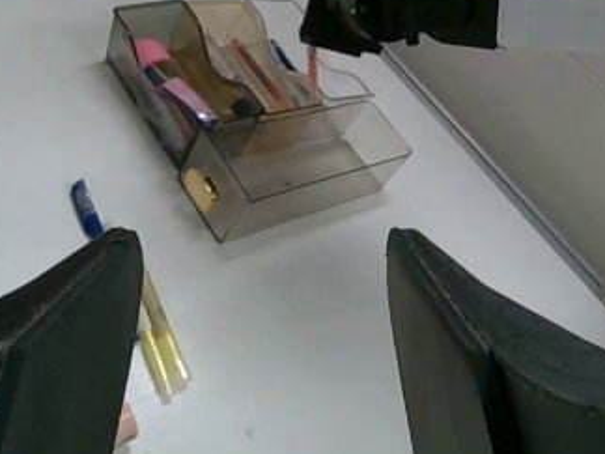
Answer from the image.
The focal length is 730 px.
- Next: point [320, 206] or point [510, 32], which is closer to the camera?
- point [510, 32]
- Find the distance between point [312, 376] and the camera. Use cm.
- about 59.4 centimeters
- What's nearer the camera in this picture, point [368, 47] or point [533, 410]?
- point [533, 410]
